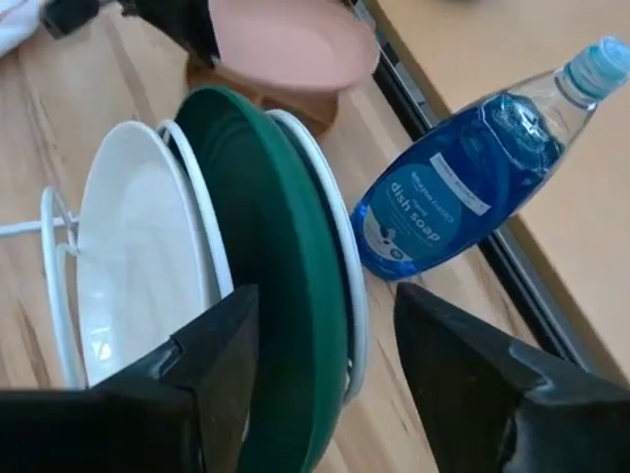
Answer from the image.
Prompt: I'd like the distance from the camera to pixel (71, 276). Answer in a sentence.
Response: From where the picture was taken, pixel (71, 276) is about 359 mm away.

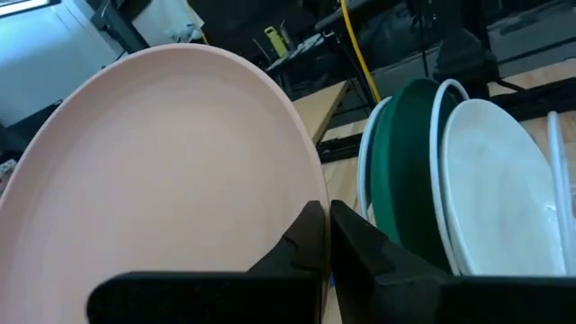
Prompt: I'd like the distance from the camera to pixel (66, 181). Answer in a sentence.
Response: From where the picture was taken, pixel (66, 181) is about 174 mm away.

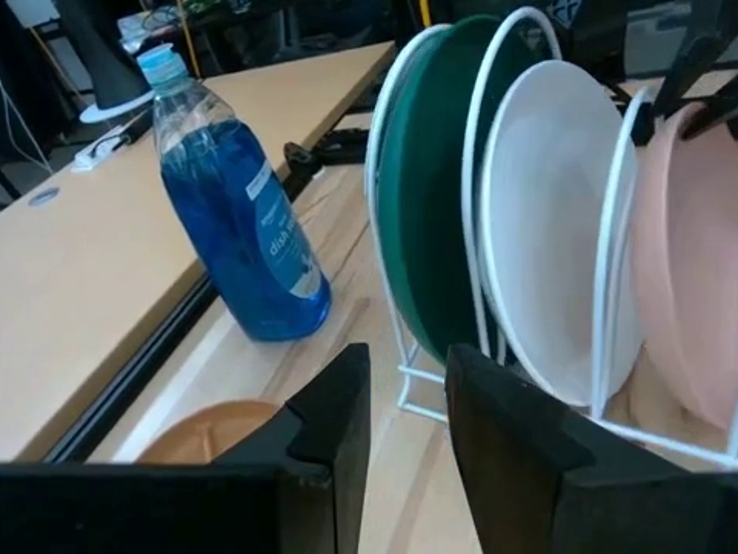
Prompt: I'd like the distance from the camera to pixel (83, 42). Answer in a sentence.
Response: From where the picture was taken, pixel (83, 42) is about 1847 mm away.

